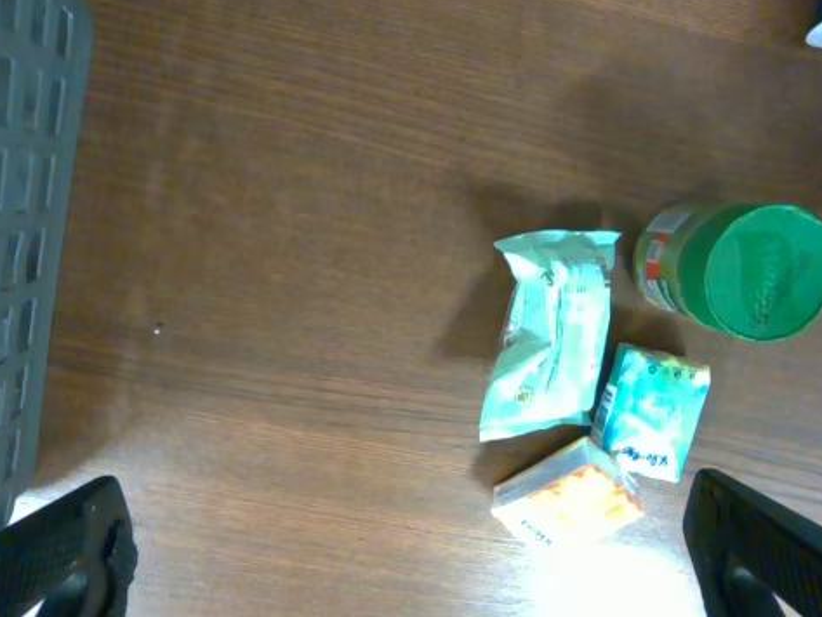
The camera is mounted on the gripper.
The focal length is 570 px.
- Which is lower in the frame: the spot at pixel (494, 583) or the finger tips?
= the spot at pixel (494, 583)
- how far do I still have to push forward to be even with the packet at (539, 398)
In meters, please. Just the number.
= 0.191
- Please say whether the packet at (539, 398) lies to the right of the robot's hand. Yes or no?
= yes
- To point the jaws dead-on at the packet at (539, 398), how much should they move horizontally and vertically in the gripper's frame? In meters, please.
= 0.072 right, 0.115 down
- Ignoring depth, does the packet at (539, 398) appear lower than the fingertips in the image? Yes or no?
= no
